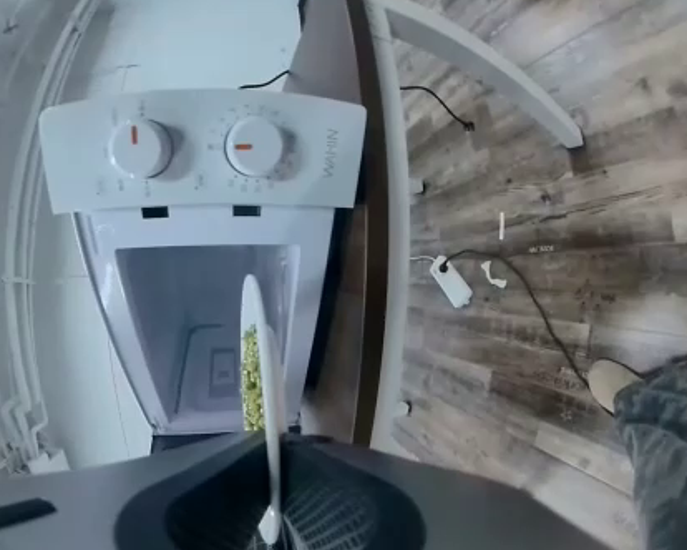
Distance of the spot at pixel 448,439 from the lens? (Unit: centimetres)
approximately 97.9 cm
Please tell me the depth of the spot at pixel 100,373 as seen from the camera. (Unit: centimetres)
approximately 153.4 cm
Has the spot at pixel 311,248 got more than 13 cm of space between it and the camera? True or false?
true
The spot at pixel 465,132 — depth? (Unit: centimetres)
approximately 96.5 cm
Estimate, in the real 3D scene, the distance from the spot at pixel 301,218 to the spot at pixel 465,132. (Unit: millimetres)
approximately 1056 mm
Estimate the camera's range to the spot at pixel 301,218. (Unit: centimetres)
approximately 22.8 cm
